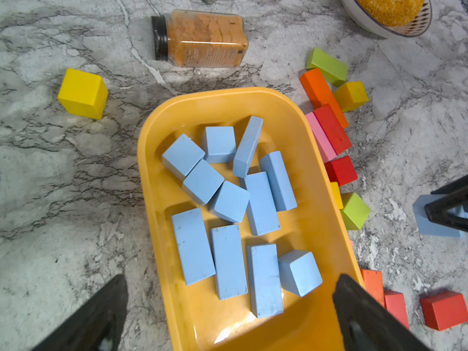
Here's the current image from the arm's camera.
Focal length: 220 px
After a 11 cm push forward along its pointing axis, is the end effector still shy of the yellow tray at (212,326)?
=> No
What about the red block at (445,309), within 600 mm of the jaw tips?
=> Yes
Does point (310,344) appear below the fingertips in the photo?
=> Yes
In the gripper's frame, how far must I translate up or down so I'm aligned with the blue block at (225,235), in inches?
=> Down by 2.9 in
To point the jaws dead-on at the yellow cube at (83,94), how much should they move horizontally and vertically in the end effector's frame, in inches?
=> Left by 5.1 in, then up by 1.8 in
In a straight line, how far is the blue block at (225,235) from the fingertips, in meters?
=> 0.125 m
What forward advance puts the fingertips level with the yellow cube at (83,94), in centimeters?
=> 14.2 cm
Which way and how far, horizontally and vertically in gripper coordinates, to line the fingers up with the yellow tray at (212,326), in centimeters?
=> Left by 1.4 cm, then down by 13.7 cm
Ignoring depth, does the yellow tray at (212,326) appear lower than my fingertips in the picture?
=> Yes
